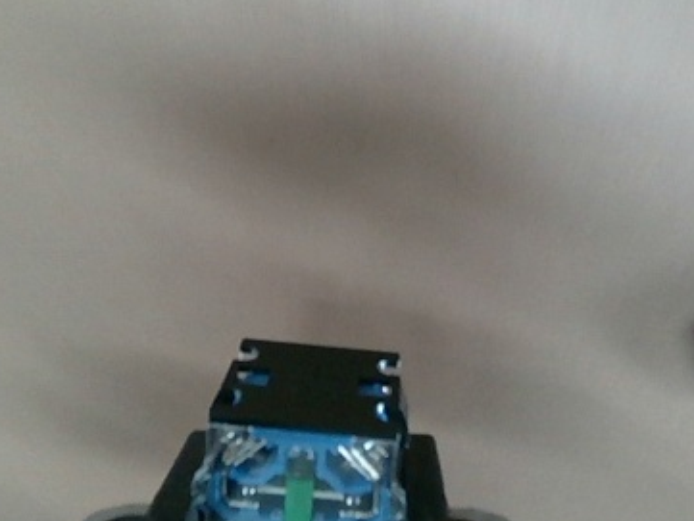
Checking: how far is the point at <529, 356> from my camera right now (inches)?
7.9
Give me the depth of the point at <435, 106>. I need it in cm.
18.2
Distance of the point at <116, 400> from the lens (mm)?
214
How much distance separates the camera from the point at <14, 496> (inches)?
8.9
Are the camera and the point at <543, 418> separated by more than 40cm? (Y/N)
N.
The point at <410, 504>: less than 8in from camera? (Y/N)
Y.
